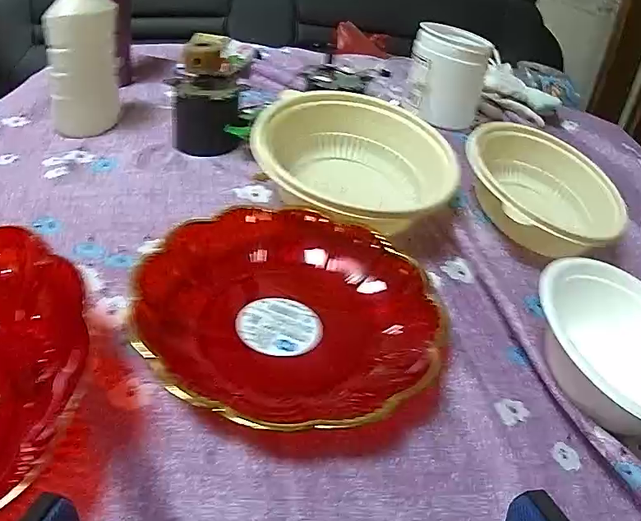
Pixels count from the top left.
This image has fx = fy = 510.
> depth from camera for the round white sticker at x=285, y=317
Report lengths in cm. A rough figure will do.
28 cm.
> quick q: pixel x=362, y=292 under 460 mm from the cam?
Yes.
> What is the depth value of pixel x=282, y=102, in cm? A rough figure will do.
37 cm.
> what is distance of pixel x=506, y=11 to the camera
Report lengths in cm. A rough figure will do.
143 cm.
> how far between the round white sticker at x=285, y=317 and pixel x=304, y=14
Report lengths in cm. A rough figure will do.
134 cm.
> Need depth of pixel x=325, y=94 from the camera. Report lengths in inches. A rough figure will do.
15 in.
